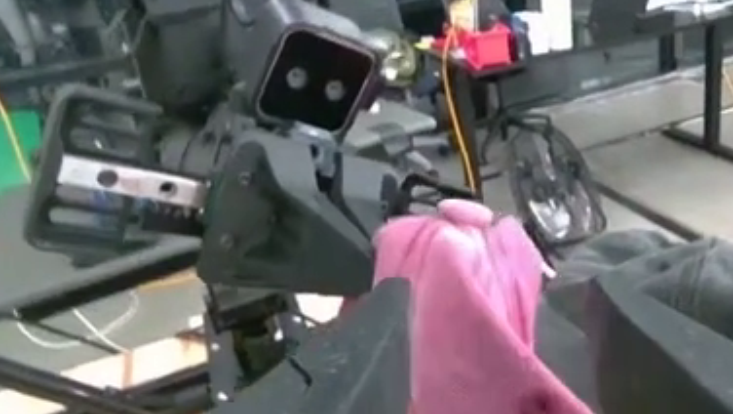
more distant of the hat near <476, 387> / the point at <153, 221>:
point at <153, 221>
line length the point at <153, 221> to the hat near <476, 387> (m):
0.16
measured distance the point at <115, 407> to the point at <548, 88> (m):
3.98
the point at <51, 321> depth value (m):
1.03
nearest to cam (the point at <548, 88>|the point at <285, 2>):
point at <285, 2>
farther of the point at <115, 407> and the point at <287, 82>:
point at <115, 407>
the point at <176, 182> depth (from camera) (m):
0.25
